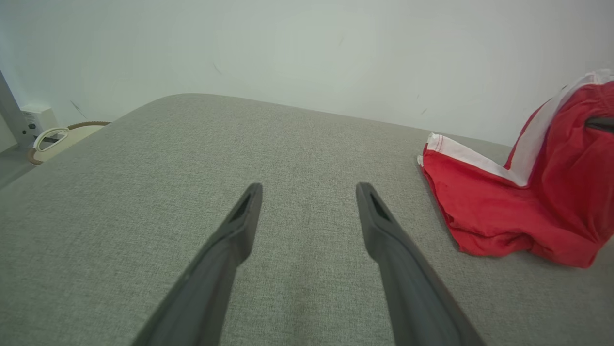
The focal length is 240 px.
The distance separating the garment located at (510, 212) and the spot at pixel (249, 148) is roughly 30.5 cm.
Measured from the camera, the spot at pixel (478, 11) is 48.4 cm away.
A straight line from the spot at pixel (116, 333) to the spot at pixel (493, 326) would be 26.7 cm long.
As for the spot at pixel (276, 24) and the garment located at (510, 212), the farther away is the spot at pixel (276, 24).
